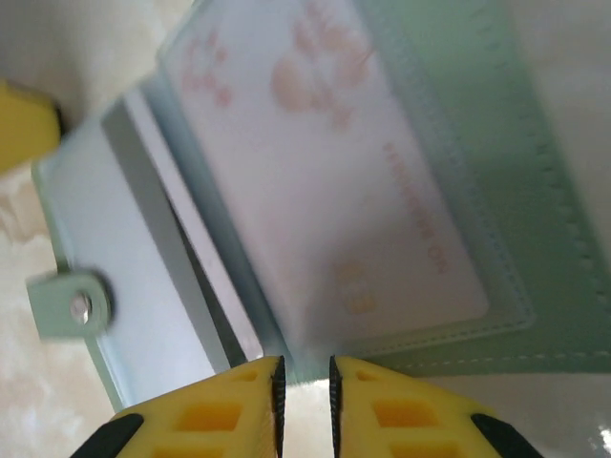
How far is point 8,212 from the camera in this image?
0.158m

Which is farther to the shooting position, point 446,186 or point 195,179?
point 195,179

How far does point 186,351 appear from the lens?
11.4 cm

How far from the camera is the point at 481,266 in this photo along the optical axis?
84mm

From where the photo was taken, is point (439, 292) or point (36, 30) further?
point (36, 30)

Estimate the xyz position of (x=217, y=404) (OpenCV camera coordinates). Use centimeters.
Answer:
(-1.7, 3.2, 7.0)

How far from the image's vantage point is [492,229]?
0.275 feet

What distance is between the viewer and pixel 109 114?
11.4cm

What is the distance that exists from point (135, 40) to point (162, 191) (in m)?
0.054

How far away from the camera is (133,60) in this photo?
0.400 feet

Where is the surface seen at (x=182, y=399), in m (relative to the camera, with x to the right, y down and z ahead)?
(-0.023, 0.031, 0.070)

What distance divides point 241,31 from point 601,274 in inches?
3.94

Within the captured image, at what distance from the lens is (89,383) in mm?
150

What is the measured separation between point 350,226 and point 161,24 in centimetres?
8.8

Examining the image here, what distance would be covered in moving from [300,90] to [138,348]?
0.097 m

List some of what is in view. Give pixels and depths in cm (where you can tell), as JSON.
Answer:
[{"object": "white card", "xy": [353, 182], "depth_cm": 9.0}, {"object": "clear pocket", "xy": [496, 305]}]

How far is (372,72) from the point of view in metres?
0.086

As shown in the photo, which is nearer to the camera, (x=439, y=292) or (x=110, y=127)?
(x=439, y=292)
